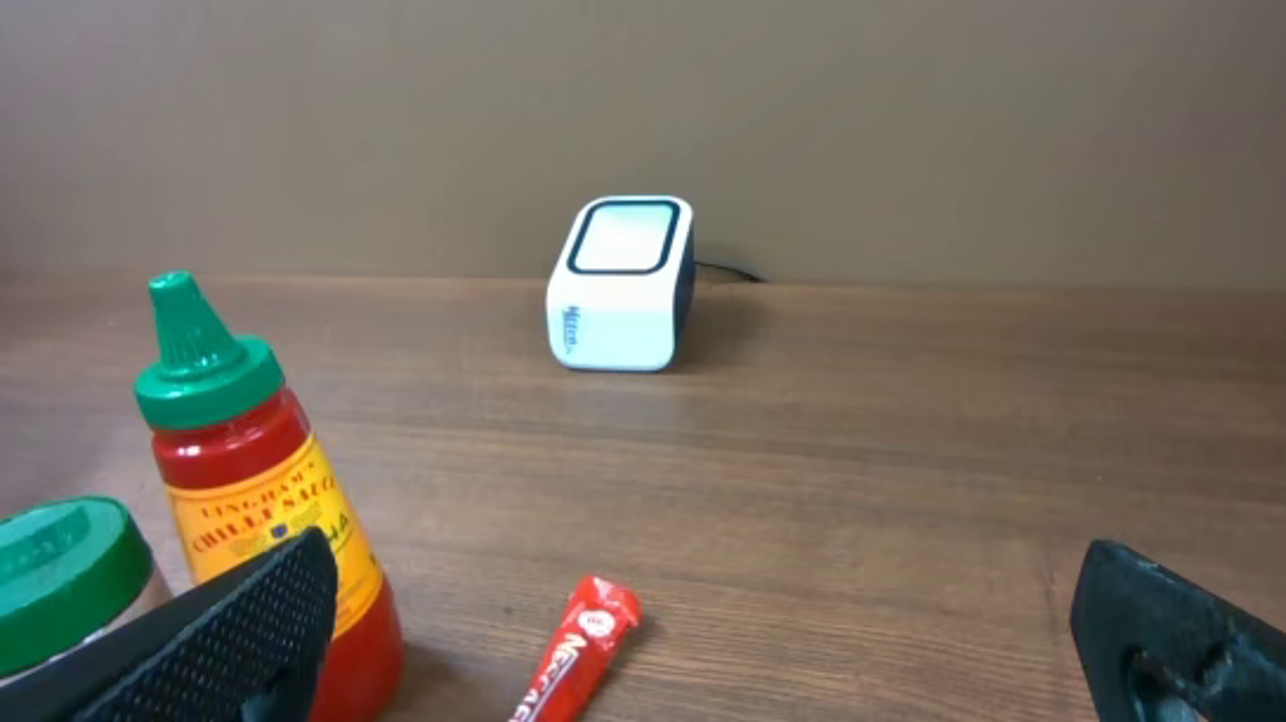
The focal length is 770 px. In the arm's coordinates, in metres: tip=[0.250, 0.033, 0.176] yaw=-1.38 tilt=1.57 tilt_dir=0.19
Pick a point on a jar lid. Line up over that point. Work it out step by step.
Jar lid: pixel (55, 567)
Where the gripper would land: below the image
Offset right in the image ≈ -0.233 m
Offset up in the image ≈ 0.127 m
Image right, in the arm's axes = (cos(yaw), sin(yaw)) = (cos(-1.38), sin(-1.38)) = (0.190, -0.982)
Image up, in the arm's axes = (-sin(yaw), cos(yaw)) = (0.982, 0.190)
Move = offset right × image right + offset up × image up = -0.233 × (0.190, -0.982) + 0.127 × (0.982, 0.190) = (0.080, 0.253) m
Target = tip + move = (0.250, 0.033) + (0.080, 0.253) = (0.330, 0.286) m
Distance to move = √(0.080² + 0.253²) = 0.265 m
Already lined up (within 0.02 m)? 0.265 ≥ 0.02, so no
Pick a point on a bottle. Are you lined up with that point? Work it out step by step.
Bottle: pixel (253, 487)
Where the gripper would land: below the image
Offset right in the image ≈ -0.150 m
Offset up in the image ≈ 0.122 m
Image right, in the arm's axes = (cos(yaw), sin(yaw)) = (cos(-1.38), sin(-1.38)) = (0.190, -0.982)
Image up, in the arm's axes = (-sin(yaw), cos(yaw)) = (0.982, 0.190)
Move = offset right × image right + offset up × image up = -0.150 × (0.190, -0.982) + 0.122 × (0.982, 0.190) = (0.091, 0.170) m
Target = tip + move = (0.250, 0.033) + (0.091, 0.170) = (0.341, 0.203) m
Distance to move = √(0.091² + 0.170²) = 0.193 m
Lined up (within 0.02 m)? 0.193 ≥ 0.02, so no
